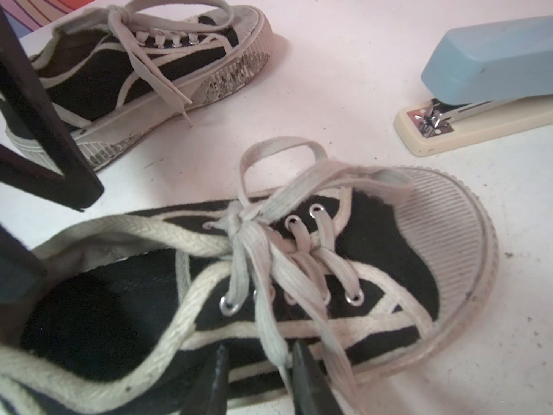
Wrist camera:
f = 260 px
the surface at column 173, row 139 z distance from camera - 0.232 m
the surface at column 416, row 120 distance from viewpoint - 0.197 m
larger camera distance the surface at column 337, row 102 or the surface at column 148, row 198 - The surface at column 337, row 102
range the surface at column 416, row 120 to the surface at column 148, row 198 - 0.215 m
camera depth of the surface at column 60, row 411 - 0.090 m
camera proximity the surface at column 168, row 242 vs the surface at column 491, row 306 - The surface at column 168, row 242
